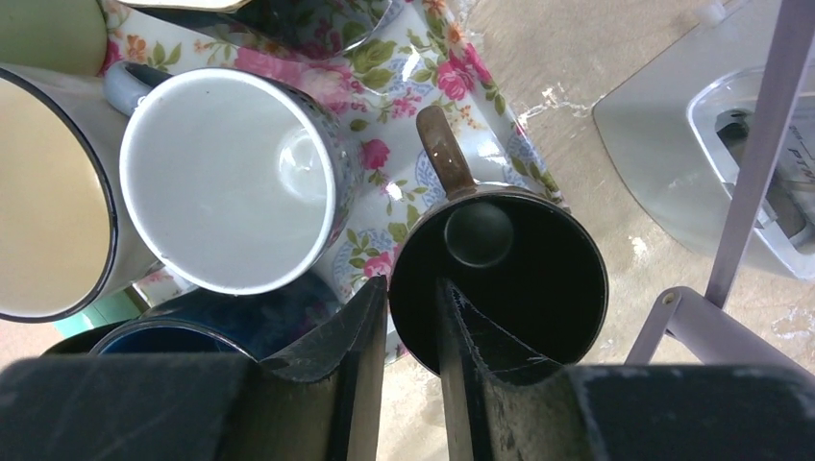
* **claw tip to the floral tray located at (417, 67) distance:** 11 cm.
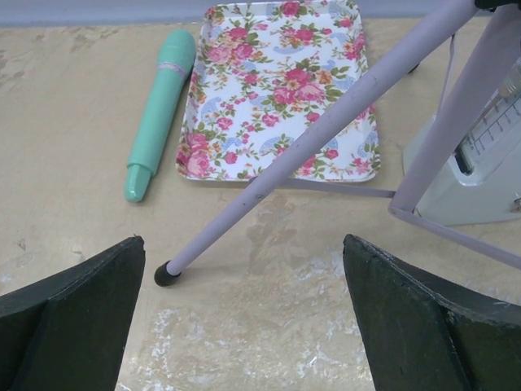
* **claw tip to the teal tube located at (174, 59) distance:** 35 cm.
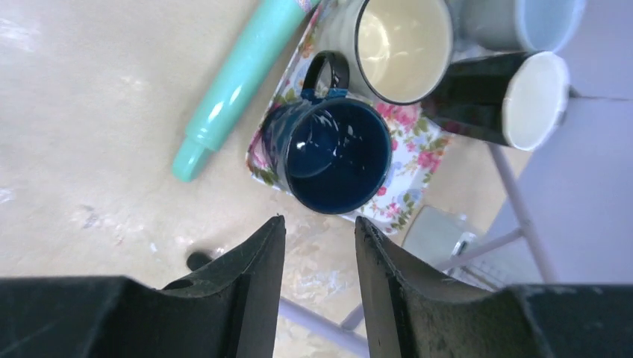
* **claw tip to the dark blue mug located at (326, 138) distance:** 18 cm.
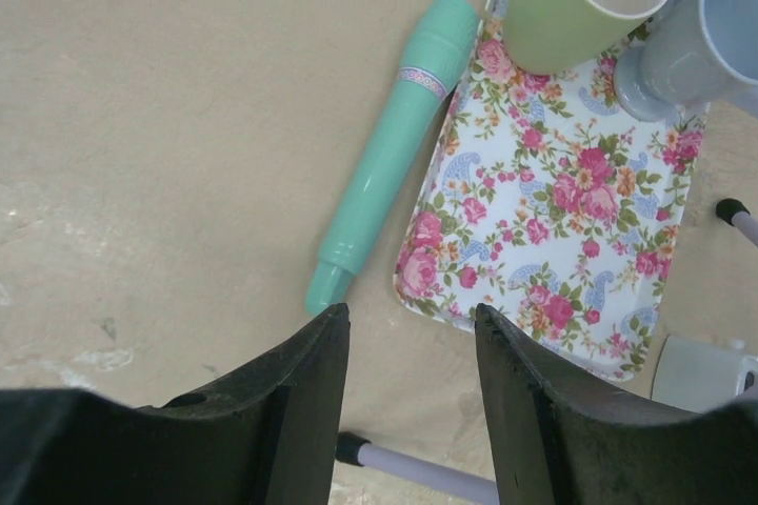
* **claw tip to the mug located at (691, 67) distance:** 29 cm.
